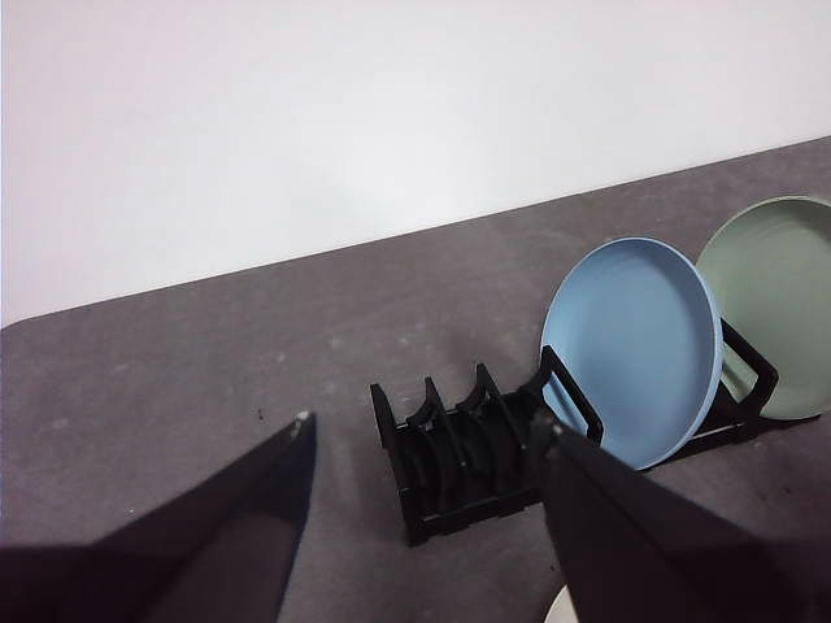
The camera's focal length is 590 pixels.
* **TCP centering move for the rack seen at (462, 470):** right by 3.3 cm and down by 24.5 cm
* **the blue plate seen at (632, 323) side relative to gripper (left/right):** right
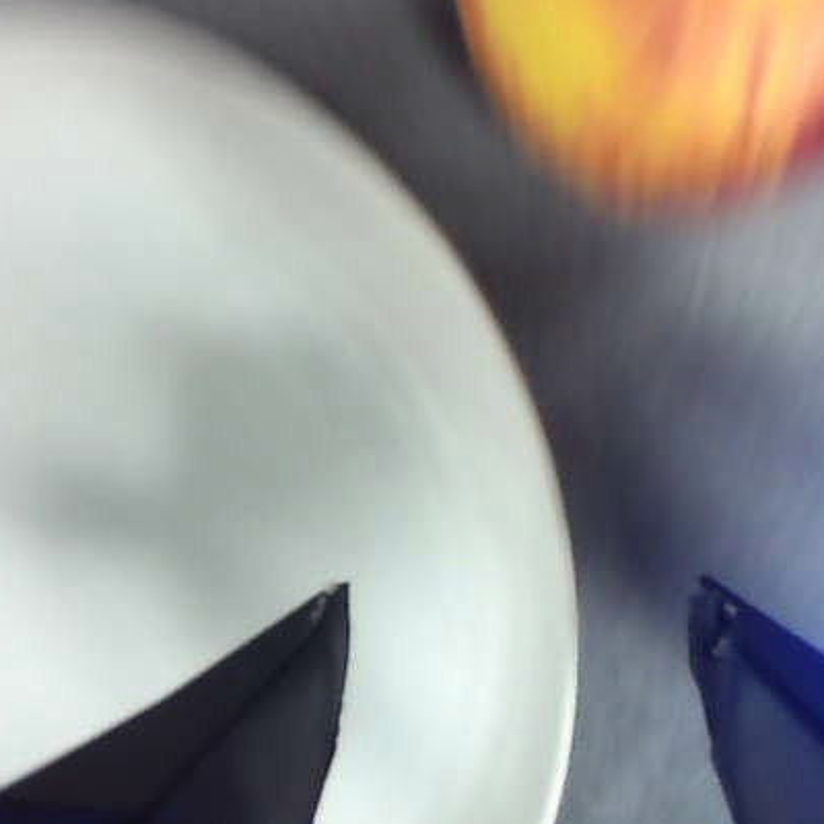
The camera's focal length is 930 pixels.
* **TCP centering move for the apple:** right by 1.9 cm and up by 7.3 cm
* **the plate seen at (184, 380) side relative to gripper (left/right):** left
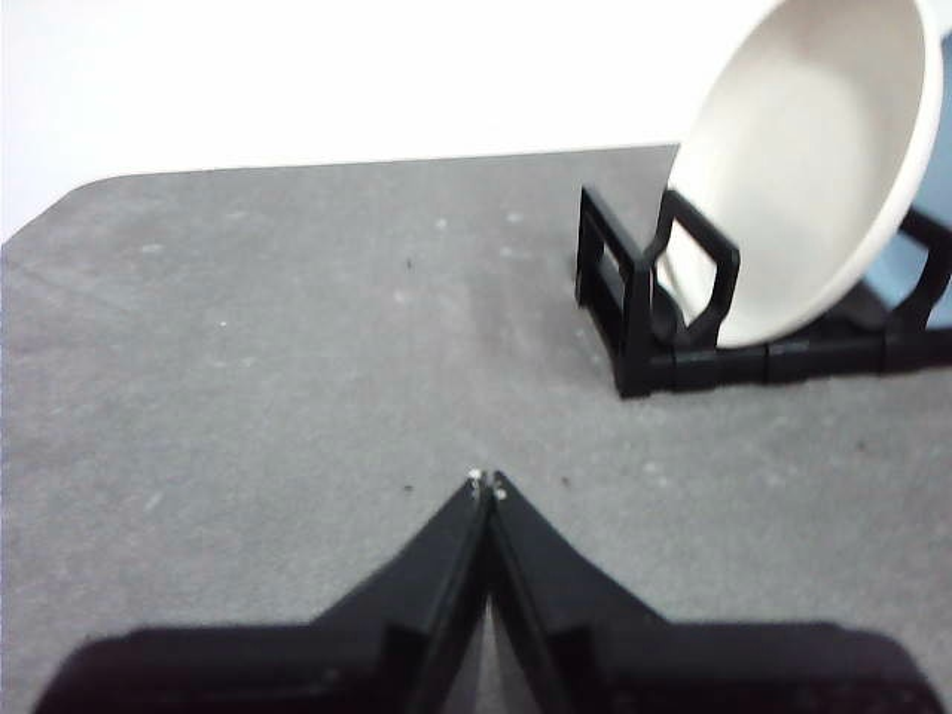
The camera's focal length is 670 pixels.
* **the blue plate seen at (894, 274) side relative to gripper (left/right):** right
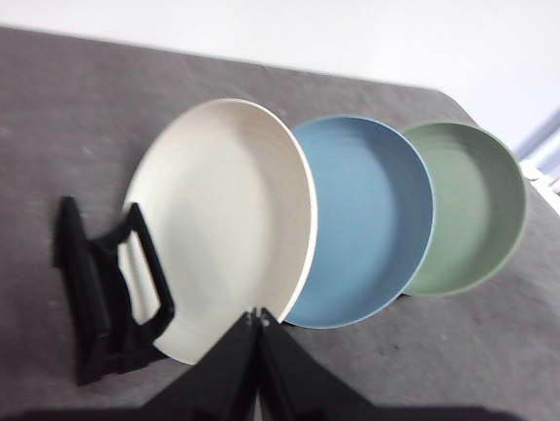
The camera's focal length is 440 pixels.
* **the green plate seen at (475, 172) side relative to gripper (left/right):** right
